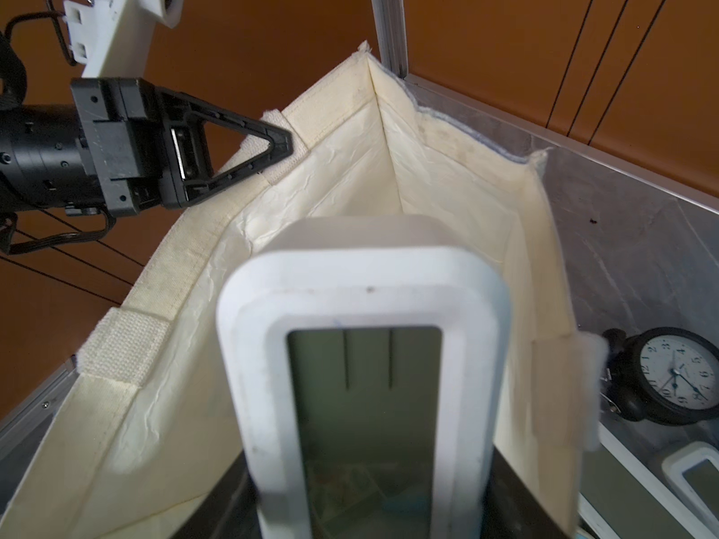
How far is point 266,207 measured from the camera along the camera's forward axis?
23.3 cm

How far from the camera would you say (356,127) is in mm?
230

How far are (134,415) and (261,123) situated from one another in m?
0.188

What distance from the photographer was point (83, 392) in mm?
176

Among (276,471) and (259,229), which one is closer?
(276,471)

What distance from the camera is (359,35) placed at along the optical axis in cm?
58.0

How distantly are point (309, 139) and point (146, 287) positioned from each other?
144mm

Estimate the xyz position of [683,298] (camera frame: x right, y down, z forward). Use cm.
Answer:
(39.2, 3.2, 34.8)

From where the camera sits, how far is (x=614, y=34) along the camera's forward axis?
380 mm

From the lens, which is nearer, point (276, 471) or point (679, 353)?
point (276, 471)

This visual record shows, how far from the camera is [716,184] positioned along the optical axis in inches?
15.93

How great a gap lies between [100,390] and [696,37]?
25.32 inches

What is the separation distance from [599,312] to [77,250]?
28.14 inches

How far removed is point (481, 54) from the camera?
1.733 ft

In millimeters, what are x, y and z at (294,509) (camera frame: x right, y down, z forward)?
(-15, 51, 71)

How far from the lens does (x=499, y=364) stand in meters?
0.061

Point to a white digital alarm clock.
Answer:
[365,373]

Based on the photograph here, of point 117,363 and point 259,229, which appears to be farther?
point 259,229
